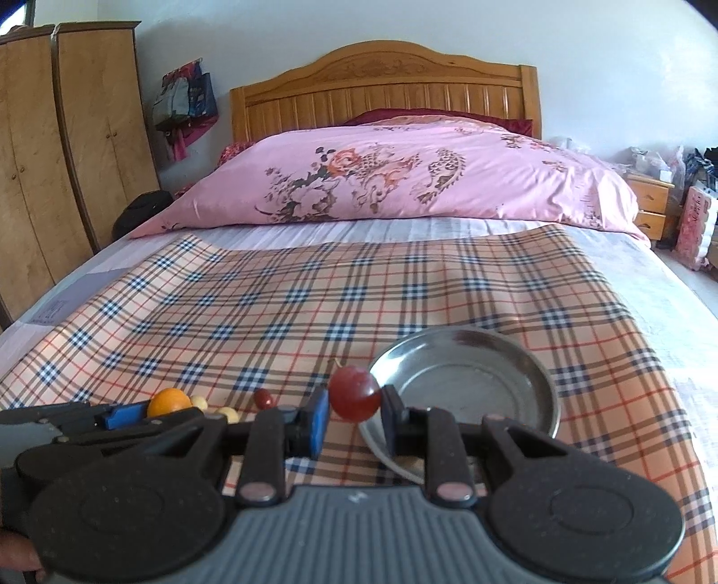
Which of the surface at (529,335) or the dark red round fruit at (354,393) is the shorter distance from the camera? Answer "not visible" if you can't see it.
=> the dark red round fruit at (354,393)
